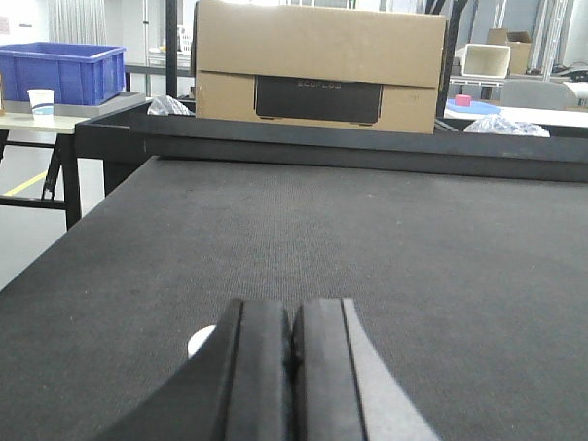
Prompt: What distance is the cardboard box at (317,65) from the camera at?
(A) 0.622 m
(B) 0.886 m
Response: B

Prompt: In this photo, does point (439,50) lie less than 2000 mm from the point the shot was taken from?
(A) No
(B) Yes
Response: B

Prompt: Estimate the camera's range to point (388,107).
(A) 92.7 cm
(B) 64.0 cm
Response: A

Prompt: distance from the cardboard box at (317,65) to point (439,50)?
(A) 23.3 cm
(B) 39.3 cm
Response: A

